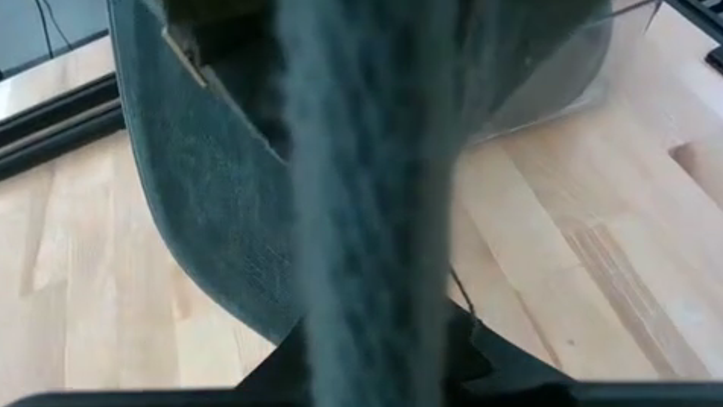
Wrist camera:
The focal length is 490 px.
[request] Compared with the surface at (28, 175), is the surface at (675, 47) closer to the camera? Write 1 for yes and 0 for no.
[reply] 1
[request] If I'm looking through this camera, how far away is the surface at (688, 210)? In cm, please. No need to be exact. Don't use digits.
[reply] Thirty-four centimetres
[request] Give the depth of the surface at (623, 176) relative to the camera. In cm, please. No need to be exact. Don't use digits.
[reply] Thirty-six centimetres
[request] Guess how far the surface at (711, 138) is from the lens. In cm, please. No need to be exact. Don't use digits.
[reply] Thirty-six centimetres
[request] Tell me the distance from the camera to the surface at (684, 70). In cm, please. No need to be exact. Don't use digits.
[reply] Thirty-nine centimetres
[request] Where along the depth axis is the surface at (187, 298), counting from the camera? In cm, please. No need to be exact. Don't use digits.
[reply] Thirty-seven centimetres
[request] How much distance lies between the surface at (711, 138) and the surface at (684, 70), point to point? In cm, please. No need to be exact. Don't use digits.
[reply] Seven centimetres
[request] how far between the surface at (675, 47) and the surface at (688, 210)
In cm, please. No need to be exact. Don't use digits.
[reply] Fifteen centimetres
